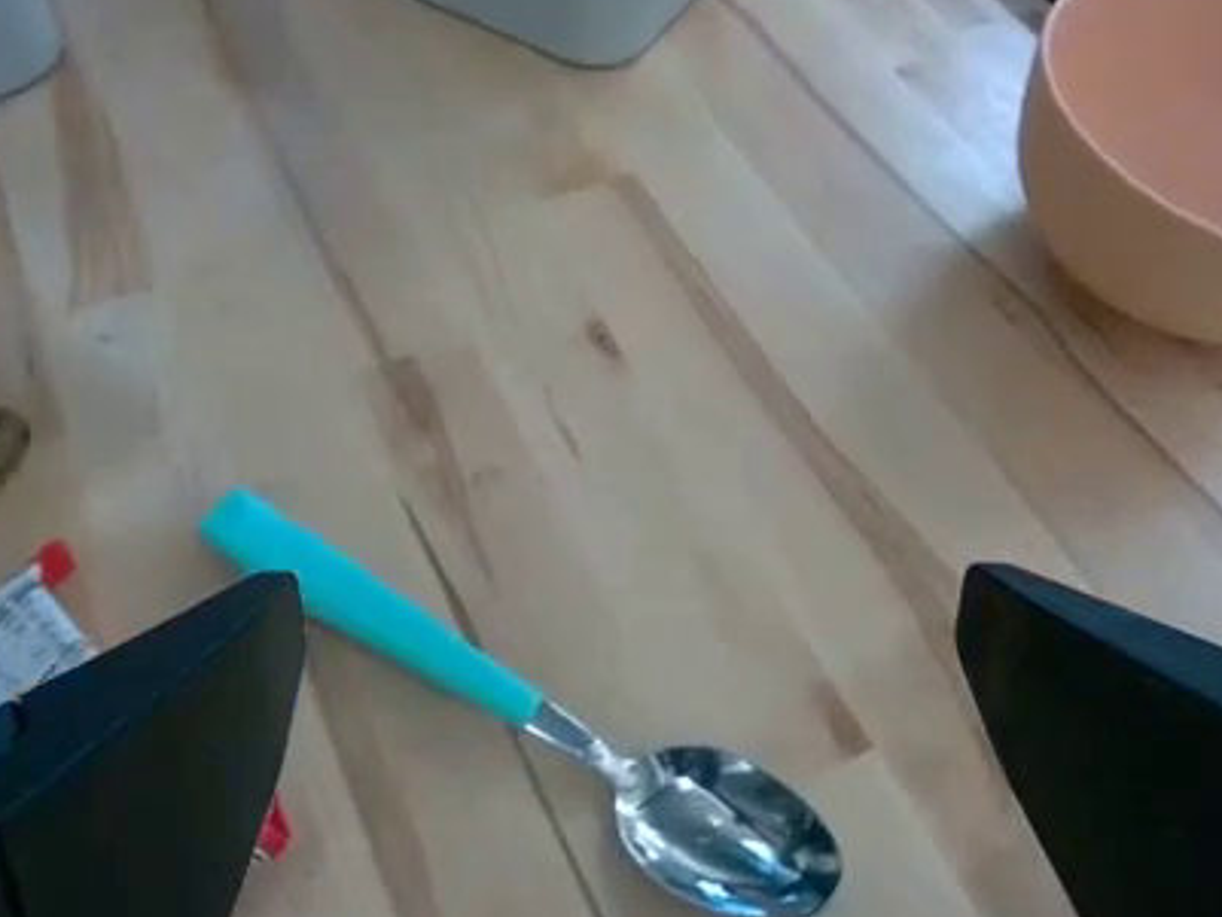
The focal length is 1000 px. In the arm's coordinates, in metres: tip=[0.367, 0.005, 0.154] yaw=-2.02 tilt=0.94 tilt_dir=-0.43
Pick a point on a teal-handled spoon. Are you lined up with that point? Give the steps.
Teal-handled spoon: pixel (504, 686)
Going straight down, the gripper lands at: (621, 892)
Offset right in the picture ≈ -0.029 m
Offset up in the picture ≈ 0.047 m
Picture right, in the arm's axes = (cos(yaw), sin(yaw)) = (cos(-2.02), sin(-2.02)) = (-0.434, -0.901)
Picture up, in the arm's axes = (-sin(yaw), cos(yaw)) = (0.901, -0.434)
Move = offset right * picture right + offset up * picture up = -0.029 * (-0.434, -0.901) + 0.047 * (0.901, -0.434) = (0.055, 0.006) m
New position = tip + move = (0.367, 0.005) + (0.055, 0.006) = (0.422, 0.011) m
Distance to move = sqrt(0.055^2 + 0.006^2) = 0.055 m
Lined up (within 0.02 m)? 0.055 >= 0.02, so no
